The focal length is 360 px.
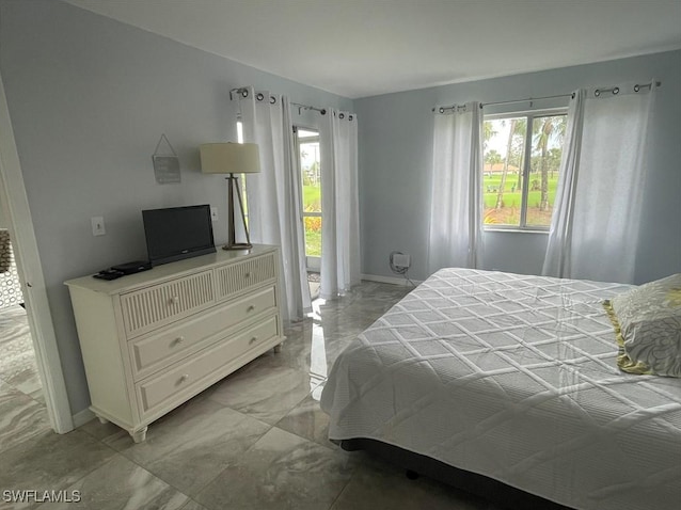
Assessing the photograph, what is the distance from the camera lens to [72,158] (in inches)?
80.9

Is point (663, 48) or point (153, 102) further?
point (663, 48)

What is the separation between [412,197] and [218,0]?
9.97ft

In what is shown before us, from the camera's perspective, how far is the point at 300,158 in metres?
4.21

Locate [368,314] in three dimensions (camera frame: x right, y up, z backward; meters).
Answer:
(0.30, -0.63, -3.81)

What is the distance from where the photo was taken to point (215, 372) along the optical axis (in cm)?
241

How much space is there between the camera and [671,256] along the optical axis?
340cm

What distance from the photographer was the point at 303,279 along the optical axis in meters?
3.79

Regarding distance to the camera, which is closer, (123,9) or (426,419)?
(426,419)

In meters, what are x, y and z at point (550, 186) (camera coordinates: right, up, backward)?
(2.25, 0.74, -3.87)

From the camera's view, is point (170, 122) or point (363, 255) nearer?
point (170, 122)

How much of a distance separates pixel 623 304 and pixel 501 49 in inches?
88.4

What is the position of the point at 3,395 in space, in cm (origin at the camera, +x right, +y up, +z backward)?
(-230, -96, -246)

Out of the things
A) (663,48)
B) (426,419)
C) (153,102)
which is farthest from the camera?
(663,48)

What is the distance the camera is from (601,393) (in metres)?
1.33

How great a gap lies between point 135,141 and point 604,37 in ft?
11.6

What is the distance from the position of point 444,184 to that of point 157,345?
340 cm

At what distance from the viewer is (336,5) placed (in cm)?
212

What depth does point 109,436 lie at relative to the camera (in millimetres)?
2045

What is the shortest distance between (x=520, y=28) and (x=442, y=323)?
219 centimetres

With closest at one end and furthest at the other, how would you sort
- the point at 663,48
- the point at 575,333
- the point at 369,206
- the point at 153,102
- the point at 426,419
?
the point at 426,419 < the point at 575,333 < the point at 153,102 < the point at 663,48 < the point at 369,206

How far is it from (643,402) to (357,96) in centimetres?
421

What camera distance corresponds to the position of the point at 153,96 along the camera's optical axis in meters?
2.45
